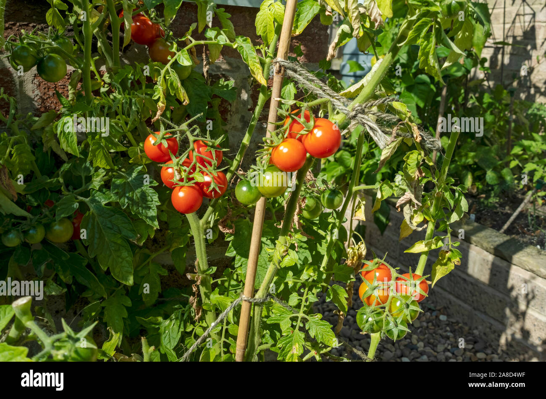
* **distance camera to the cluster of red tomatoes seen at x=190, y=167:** 59.5 cm.
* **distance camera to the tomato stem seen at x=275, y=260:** 63.9 cm.
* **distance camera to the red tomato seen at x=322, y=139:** 55.7 cm.
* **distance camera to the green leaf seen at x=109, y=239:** 66.6 cm.
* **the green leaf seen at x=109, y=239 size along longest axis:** 9.9 cm.
